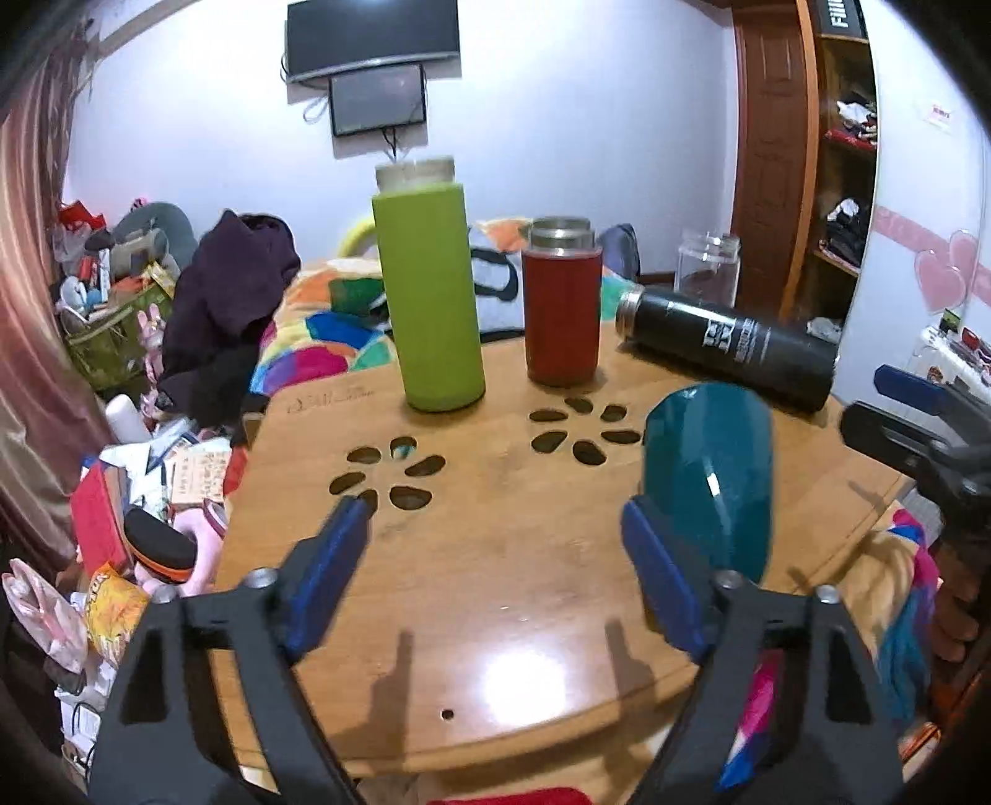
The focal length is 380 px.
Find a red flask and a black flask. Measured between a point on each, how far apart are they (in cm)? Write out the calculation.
Red flask: pixel (562, 304), depth ≈ 26.4 cm
Black flask: pixel (725, 347), depth ≈ 26.9 cm
Gap in the image plane ≈ 14.2 cm
Depth gap = 26.9 - 26.4 = 0.5 cm
Straight-line distance = √(gap in the image plane² + depth gap²) = √(14.2² + 0.5²) = 14.2 cm
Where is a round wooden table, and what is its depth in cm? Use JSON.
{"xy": [496, 558], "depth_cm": 17.9}
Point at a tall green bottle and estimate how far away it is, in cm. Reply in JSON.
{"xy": [431, 291], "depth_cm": 23.9}
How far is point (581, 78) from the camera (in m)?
1.332
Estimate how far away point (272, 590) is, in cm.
6.3
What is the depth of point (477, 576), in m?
0.170
